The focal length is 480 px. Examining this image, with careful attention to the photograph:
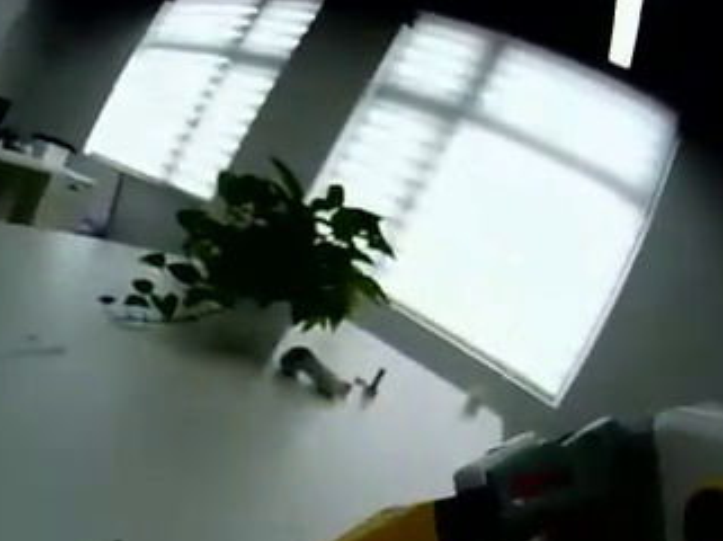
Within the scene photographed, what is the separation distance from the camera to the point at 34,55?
420.1 cm

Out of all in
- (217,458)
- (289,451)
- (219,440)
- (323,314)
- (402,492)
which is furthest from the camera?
(323,314)

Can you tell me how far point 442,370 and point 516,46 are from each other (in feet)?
6.69

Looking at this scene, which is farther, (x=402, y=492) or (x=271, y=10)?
(x=271, y=10)

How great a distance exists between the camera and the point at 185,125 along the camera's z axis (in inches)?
134.56

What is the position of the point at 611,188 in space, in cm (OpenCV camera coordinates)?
(136.7, -51.7, 234.0)

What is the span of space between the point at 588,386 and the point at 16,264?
2363mm

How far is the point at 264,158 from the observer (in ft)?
9.75

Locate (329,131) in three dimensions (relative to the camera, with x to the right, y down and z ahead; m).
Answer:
(-0.168, -0.864, 2.863)

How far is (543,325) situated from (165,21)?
4048mm

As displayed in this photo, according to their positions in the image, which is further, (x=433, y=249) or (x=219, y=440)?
(x=433, y=249)

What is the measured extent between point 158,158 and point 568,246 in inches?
115.94

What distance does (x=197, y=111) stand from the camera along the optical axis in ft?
11.18

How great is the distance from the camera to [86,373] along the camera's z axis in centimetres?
47.2

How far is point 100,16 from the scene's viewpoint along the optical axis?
4.16m

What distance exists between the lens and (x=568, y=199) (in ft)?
7.89

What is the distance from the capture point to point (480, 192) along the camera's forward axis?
2556mm

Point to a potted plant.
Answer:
[266,253]
